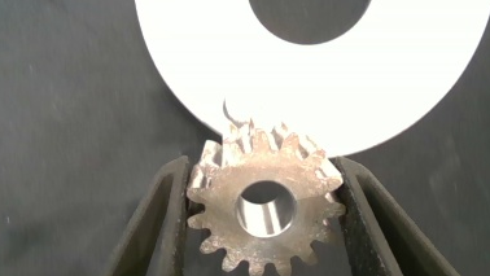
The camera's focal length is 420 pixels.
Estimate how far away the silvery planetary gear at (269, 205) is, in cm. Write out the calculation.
Physical span ≈ 4.1 cm
Opposite edges: (193, 167), (333, 237)
Span in pixels = √((333 - 193)² + (237 - 167)²) = 157 px
Depth = focal length · physical span / span in pixels = 420 · 4.1 / 157 = 11.0 cm
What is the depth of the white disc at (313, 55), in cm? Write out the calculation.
Physical span ≈ 12.7 cm
Opposite edges: (151, 55), (472, 55)
Span in pixels = 472 - 151 = 321 px
Depth = focal length · physical span / span in pixels = 420 · 12.7 / 321 = 16.6 cm
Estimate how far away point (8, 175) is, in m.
0.191
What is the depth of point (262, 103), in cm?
17.2
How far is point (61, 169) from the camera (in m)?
0.188
